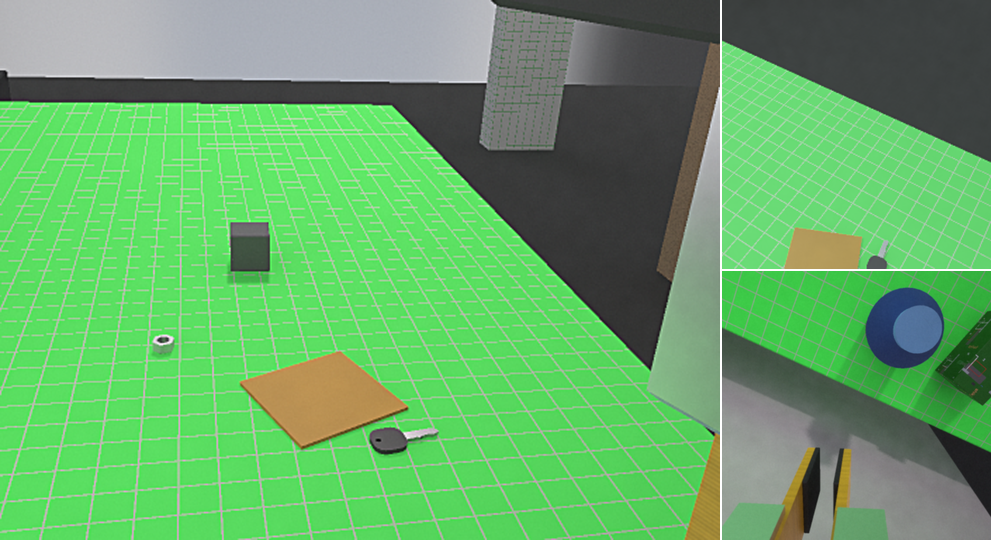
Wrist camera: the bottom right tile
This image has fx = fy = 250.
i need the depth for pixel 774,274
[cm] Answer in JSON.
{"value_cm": 32.9}
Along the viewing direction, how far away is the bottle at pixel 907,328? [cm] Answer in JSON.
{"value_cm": 16.3}
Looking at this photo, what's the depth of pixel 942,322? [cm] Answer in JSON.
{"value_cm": 21.1}
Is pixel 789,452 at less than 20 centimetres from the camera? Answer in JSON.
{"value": false}
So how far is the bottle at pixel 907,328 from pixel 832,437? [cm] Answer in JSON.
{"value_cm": 30.2}
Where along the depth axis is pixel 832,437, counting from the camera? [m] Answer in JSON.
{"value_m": 0.436}
